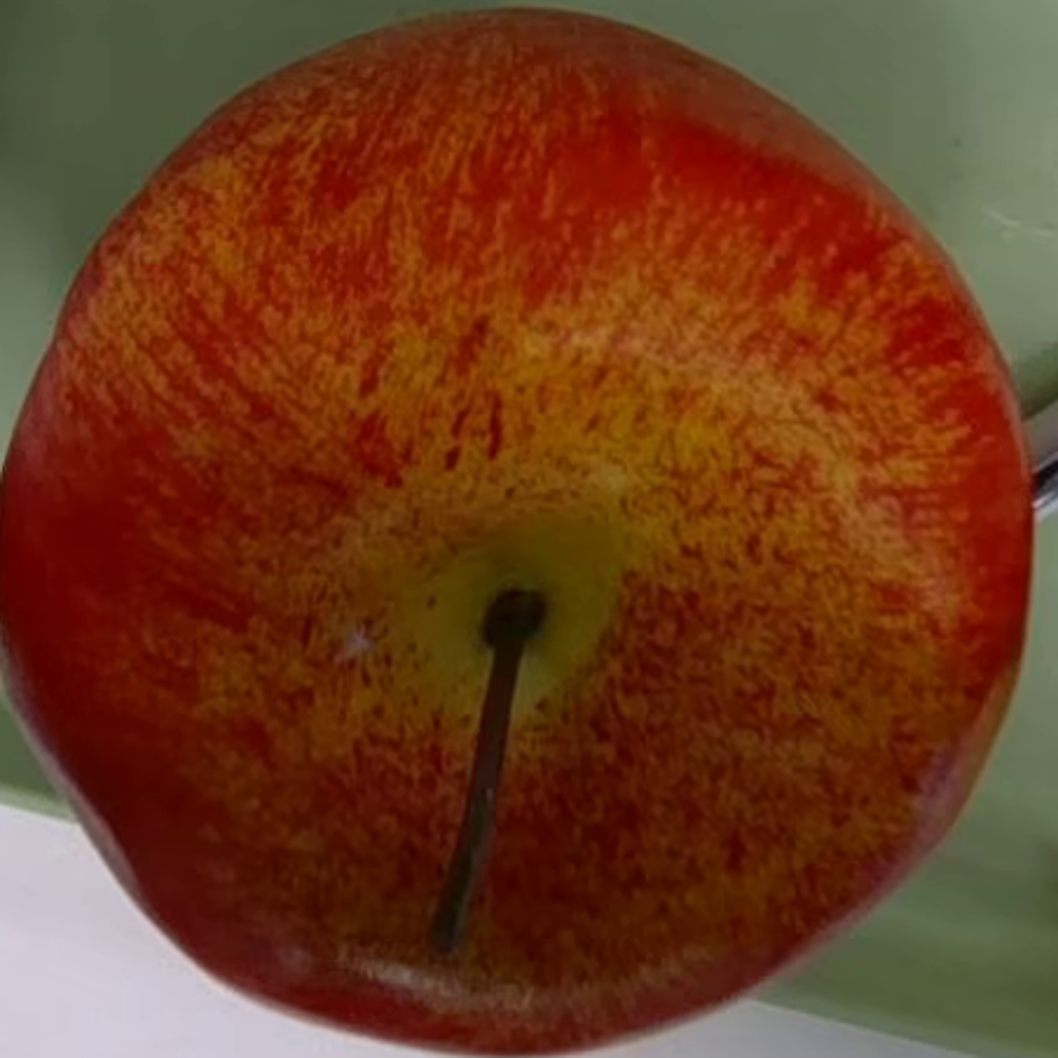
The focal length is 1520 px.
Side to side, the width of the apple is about 6.7 cm.
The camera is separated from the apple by 9.2 cm.
